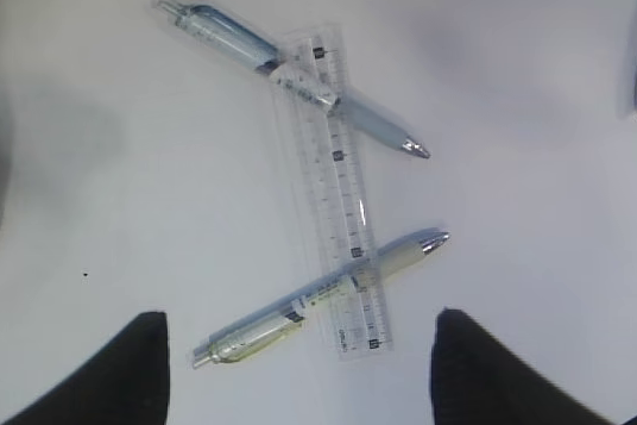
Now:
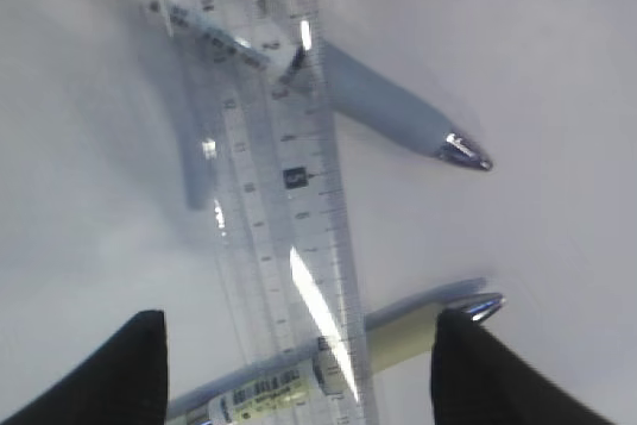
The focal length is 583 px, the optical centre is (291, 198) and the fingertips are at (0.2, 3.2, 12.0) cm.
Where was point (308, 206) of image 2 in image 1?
[344, 171]
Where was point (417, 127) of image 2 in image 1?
[390, 136]
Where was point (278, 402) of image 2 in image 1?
[331, 293]
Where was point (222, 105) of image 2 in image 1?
[305, 121]
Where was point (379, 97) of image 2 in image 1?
[373, 118]
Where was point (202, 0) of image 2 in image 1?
[299, 77]
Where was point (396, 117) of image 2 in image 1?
[381, 128]
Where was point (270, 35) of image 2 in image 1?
[326, 90]
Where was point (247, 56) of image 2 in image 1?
[316, 99]
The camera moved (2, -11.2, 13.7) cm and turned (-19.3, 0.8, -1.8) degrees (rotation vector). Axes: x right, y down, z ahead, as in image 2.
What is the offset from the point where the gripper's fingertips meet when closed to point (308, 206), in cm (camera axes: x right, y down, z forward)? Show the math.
In image 1: (344, 171)
Lens distortion: small
Without the rotation = (344, 171) rotated by (19.3, -0.8, 1.8) degrees = (344, -35)
Shift in y = -35 - 206 = -241 px
Pixels from centre = -35 - 198 = -233 px
Depth = (focal length · move down - pixels from centre · move ahead) / shift = (583 · (-11.2) - (-233) · 13.7) / (-241) = (-6529.6 - (-3192.1)) / (-241) = -3337.5 / (-241) = 13.8 cm
Right of the camera = (x - centre x) · depth / focal length = (308 - 291) · 13.8 / 583 = 0.4 cm
Down from the camera = (y - centre y) · depth / focal length = (206 - 198) · 13.8 / 583 = 0.2 cm
From the fingertips = (right, down, depth) - fingertips = (0.4, 0.2, 13.8) - (0.2, 3.2, 12.0) = (0.2, -3.0, 1.8) cm
Is that point where the fingertips would close? no
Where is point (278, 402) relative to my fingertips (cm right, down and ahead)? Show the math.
In image 1: (331, 293)
Lens distortion: small
Without the rotation = (331, 293) rotated by (19.3, -0.8, 1.8) degrees = (323, 96)
Shift in y = 96 - 402 = -306 px
Pixels from centre = 96 - 198 = -102 px
Depth = (focal length · move down - pixels from centre · move ahead) / shift = (583 · (-11.2) - (-102) · 13.7) / (-306) = (-6529.6 - (-1397.4)) / (-306) = -5132.2 / (-306) = 16.8 cm
Right of the camera = (x - centre x) · depth / focal length = (278 - 291) · 16.8 / 583 = -0.4 cm
Down from the camera = (y - centre y) · depth / focal length = (402 - 198) · 16.8 / 583 = 5.9 cm
From the fingertips = (right, down, depth) - fingertips = (-0.4, 5.9, 16.8) - (0.2, 3.2, 12.0) = (-0.6, 2.7, 4.8) cm
Is that point where the fingertips would close? no
